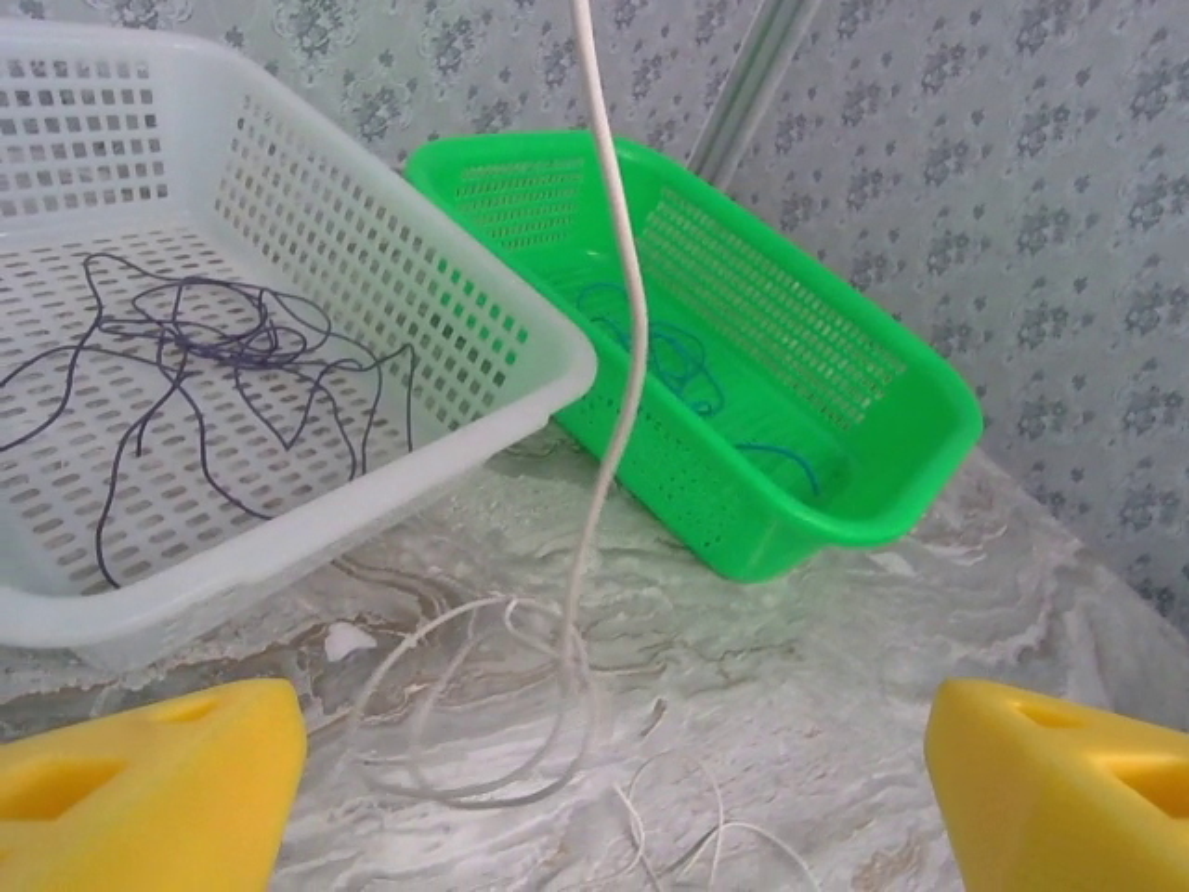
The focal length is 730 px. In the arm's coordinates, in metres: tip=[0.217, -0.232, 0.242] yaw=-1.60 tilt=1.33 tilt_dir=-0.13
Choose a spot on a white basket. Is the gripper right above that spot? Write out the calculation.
White basket: at (467, 300)
Going straight down, the gripper lands: below the image
Offset right in the image ≈ -0.033 m
Offset up in the image ≈ 0.295 m
Image right, in the arm's axes = (cos(yaw), sin(yaw)) = (cos(-1.60), sin(-1.60)) = (-0.029, -1.000)
Image up, in the arm's axes = (-sin(yaw), cos(yaw)) = (1.000, -0.029)
Move = offset right * image right + offset up * image up = -0.033 * (-0.029, -1.000) + 0.295 * (1.000, -0.029) = (0.296, 0.024) m
New position = tip + move = (0.217, -0.232) + (0.296, 0.024) = (0.513, -0.208) m
Length of the move = sqrt(0.296^2 + 0.024^2) = 0.297 m
Lined up (within 0.02 m)? 0.297 >= 0.02, so no
